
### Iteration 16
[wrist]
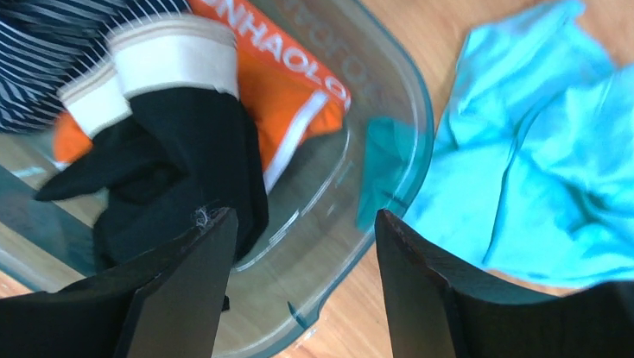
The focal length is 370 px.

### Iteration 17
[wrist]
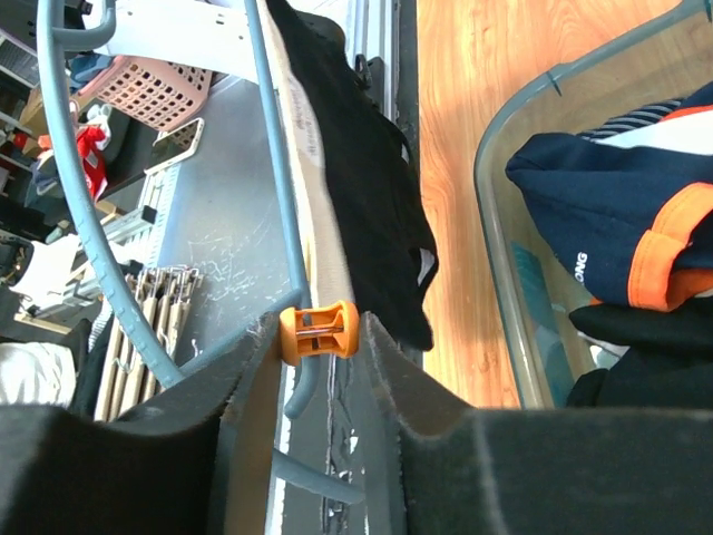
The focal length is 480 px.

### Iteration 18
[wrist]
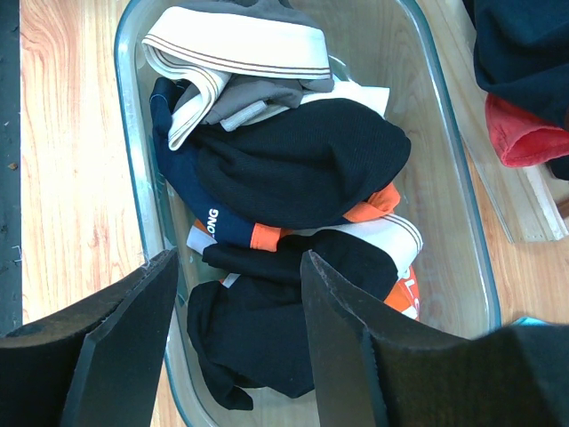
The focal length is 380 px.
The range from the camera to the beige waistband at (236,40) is 24.5 cm.
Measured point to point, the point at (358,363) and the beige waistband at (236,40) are 22.7 cm apart.
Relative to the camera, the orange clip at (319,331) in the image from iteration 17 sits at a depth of 13.7 cm.
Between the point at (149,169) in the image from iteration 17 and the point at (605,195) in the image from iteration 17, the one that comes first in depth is the point at (605,195) in the image from iteration 17.
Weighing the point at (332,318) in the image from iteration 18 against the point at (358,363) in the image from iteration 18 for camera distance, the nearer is the point at (358,363) in the image from iteration 18.
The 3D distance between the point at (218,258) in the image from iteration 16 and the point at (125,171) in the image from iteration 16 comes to 12.3 cm.
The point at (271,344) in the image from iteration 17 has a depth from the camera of 11.7 cm.
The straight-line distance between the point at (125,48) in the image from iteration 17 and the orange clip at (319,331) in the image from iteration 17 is 48.6 cm.
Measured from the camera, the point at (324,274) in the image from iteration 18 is 11.6 cm away.
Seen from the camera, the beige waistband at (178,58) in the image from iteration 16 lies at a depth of 18.2 cm.
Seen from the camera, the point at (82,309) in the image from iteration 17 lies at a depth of 96.5 cm.
